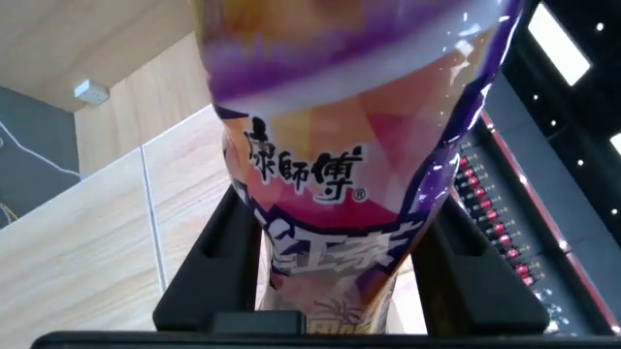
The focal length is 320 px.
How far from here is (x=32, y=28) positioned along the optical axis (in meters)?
1.019

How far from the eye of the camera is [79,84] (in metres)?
1.218

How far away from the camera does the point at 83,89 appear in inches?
48.31

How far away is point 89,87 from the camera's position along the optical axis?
4.036 ft
